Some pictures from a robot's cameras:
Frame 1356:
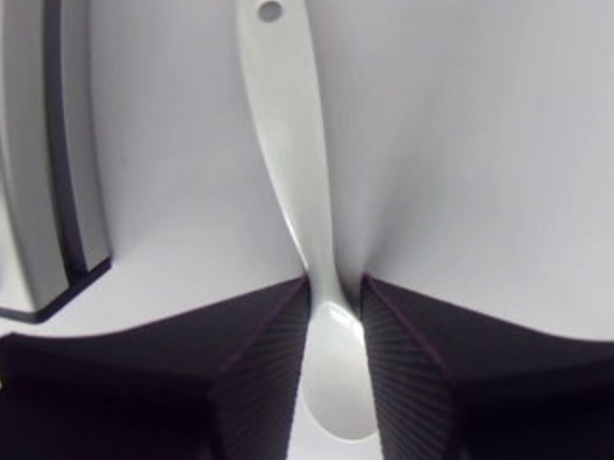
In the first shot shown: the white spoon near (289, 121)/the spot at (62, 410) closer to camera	spot at (62, 410)
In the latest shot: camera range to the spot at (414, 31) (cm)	9.5
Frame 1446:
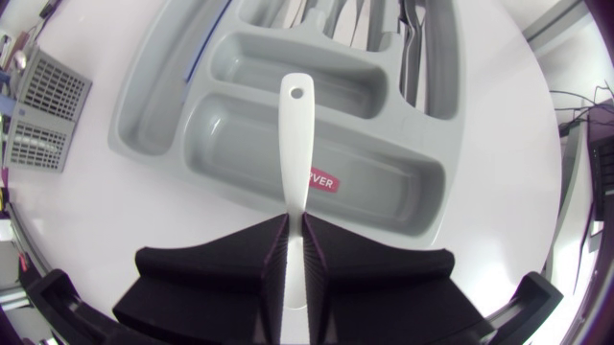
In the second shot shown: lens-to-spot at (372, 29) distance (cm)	17.9
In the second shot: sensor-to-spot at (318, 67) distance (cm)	15.7
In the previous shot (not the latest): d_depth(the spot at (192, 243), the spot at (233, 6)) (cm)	2.1
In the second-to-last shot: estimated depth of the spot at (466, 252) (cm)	11.2
